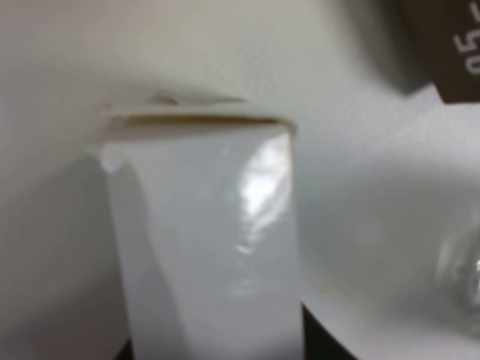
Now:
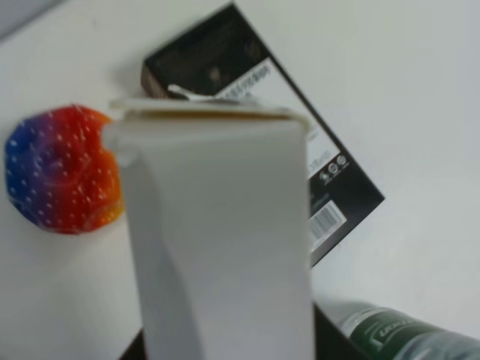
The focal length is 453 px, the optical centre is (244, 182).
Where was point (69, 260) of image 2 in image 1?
out of view
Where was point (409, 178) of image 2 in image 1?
out of view
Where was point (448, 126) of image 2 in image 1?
out of view
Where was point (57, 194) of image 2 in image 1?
out of view
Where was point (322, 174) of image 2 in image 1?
out of view
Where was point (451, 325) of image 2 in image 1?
out of view
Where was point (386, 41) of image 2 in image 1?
out of view
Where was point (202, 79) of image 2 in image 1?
out of view
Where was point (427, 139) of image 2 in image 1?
out of view
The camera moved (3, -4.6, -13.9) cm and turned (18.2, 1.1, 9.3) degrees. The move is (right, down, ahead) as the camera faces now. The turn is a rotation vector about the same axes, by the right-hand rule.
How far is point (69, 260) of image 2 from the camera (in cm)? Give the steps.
In image 1: out of view, so can't triangulate
Estimated depth ≈ 25.8 cm
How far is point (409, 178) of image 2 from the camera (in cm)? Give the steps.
In image 1: out of view, so can't triangulate
Estimated depth ≈ 31.0 cm
